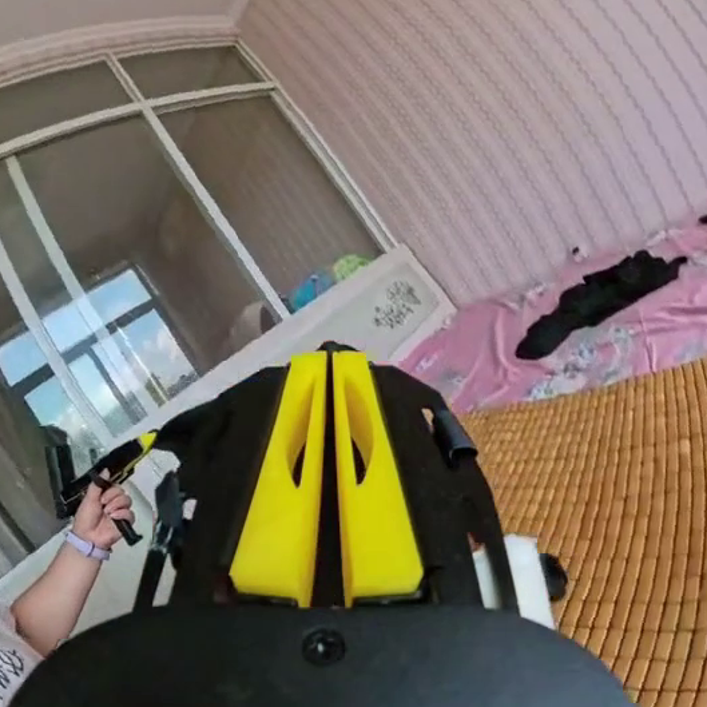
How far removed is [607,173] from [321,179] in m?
1.759

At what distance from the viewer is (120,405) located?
4.416ft

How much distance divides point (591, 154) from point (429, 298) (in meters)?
1.283

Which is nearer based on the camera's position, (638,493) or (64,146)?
(638,493)

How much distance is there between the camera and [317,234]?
2308 millimetres

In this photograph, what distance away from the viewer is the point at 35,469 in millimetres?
1156

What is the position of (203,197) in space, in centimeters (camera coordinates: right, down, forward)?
(-79.3, -84.4, 181.5)

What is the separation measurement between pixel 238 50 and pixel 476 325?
253.9cm

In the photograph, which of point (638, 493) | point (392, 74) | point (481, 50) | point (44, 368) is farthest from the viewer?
point (392, 74)

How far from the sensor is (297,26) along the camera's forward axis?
1932mm

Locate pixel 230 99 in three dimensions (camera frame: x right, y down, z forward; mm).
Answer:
(-769, -1658, 2037)

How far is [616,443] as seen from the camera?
71.9 cm

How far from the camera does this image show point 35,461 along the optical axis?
3.807 ft

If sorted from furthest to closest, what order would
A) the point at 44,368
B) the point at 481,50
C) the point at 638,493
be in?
the point at 481,50
the point at 44,368
the point at 638,493

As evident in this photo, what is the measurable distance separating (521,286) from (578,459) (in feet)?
4.978

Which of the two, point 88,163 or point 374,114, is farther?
point 374,114

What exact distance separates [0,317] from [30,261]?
280mm

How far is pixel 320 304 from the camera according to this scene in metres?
1.901

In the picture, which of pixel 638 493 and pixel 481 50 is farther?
pixel 481 50

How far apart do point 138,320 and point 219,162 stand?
42.68 inches

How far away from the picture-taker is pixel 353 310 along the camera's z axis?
1.997m

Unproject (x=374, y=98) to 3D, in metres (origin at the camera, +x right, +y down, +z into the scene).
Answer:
(0.160, -1.574, 2.023)

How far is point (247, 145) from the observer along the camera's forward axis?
6.860ft
